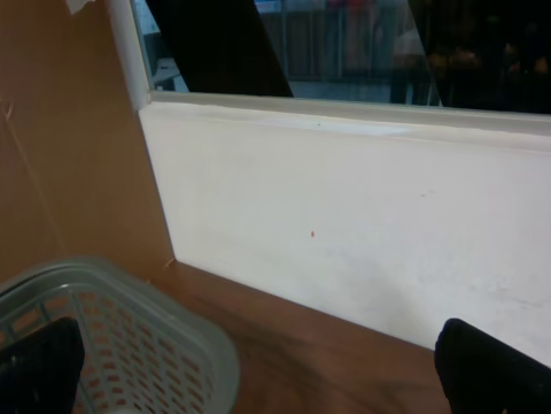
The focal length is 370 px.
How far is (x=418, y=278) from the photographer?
1.869 ft

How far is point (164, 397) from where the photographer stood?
1.365 feet

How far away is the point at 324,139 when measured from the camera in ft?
1.749

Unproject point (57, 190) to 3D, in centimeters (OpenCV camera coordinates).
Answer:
(-34.8, -2.7, 57.5)

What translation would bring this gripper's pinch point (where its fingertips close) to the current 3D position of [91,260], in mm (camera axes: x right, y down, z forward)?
(-205, 27, 319)

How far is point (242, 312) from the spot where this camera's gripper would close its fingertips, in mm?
642

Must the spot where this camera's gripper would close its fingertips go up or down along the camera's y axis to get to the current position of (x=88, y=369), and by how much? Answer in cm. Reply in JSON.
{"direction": "down", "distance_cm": 17.5}

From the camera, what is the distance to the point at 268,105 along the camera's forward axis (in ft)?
1.903

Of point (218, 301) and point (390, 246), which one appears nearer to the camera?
point (390, 246)

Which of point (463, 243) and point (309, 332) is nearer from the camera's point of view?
point (463, 243)

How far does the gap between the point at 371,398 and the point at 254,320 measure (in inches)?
9.45

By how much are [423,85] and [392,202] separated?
0.520 ft

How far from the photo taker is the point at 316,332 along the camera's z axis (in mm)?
660

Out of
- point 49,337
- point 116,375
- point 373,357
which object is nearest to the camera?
point 49,337

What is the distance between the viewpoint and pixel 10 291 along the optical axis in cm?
38.2

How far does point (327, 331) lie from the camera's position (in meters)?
0.661

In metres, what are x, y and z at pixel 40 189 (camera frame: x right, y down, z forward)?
(-0.360, -0.027, 0.549)

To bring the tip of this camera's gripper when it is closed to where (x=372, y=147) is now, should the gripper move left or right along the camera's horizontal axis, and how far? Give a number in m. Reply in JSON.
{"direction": "right", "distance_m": 0.135}

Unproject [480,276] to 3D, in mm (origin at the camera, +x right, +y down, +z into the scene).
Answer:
(280, 95, 522)

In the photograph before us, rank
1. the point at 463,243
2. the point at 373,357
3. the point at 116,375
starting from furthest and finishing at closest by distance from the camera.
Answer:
the point at 373,357
the point at 463,243
the point at 116,375

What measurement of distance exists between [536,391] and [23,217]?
2.077 feet

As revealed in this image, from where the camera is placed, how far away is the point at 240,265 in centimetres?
75.4

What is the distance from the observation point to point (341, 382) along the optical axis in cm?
57.7

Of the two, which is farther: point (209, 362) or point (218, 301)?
point (218, 301)

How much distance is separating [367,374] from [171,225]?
1.582ft

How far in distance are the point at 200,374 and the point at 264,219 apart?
35.6 cm

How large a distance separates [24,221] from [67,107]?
18.5cm
